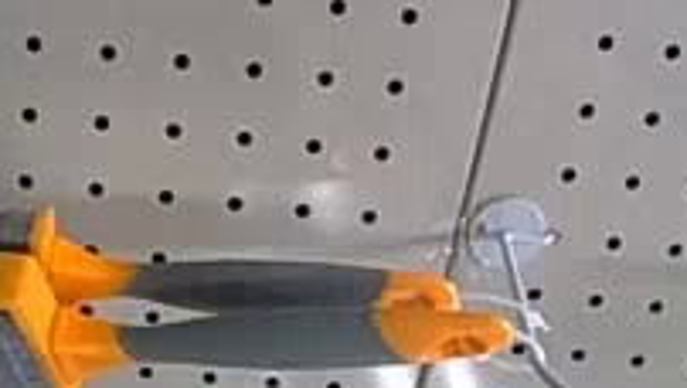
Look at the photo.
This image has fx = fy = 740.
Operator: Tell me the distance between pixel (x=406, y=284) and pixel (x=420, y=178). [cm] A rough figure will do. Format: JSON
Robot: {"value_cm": 7}
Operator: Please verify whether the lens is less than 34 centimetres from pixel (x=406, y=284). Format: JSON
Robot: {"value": true}
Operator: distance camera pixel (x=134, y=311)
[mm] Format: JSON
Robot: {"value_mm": 327}
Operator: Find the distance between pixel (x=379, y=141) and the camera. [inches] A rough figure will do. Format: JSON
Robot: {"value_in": 12}
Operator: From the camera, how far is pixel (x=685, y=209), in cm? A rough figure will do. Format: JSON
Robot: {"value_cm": 35}
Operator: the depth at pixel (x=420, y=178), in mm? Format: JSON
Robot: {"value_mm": 322}
